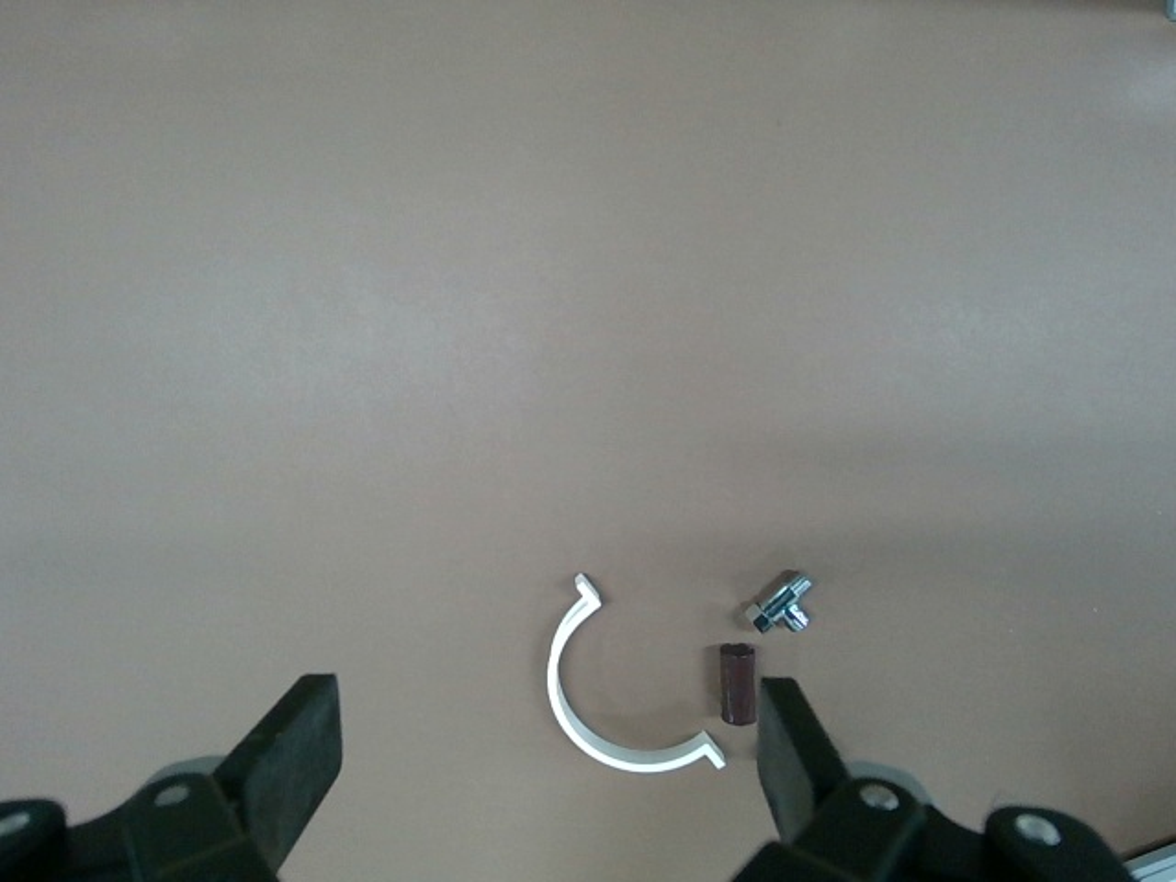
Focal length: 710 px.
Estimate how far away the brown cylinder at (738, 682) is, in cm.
58.6
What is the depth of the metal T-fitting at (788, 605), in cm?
57.6
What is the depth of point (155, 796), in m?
0.110
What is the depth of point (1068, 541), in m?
0.595
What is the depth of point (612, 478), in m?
0.598
